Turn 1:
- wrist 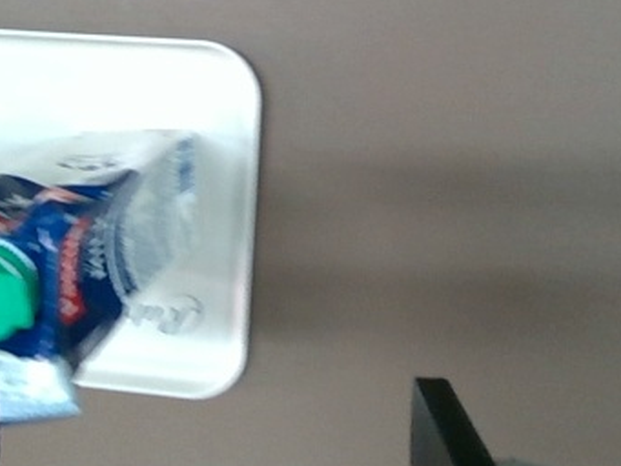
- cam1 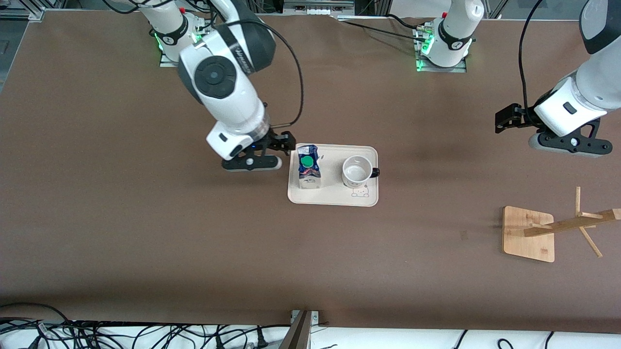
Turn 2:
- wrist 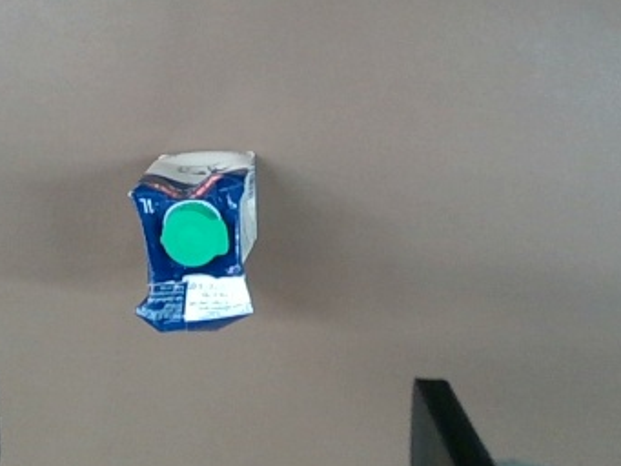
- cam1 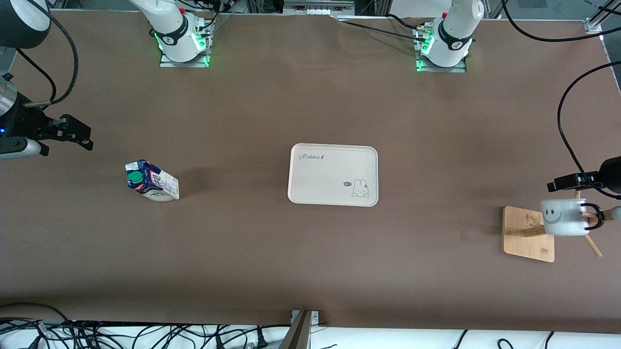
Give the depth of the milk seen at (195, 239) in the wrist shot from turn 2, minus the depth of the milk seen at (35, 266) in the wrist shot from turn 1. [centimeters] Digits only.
12.7
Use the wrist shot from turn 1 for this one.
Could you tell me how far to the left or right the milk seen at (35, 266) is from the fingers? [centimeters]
left by 6.4
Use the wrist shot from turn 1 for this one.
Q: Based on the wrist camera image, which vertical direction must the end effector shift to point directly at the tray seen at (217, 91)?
up
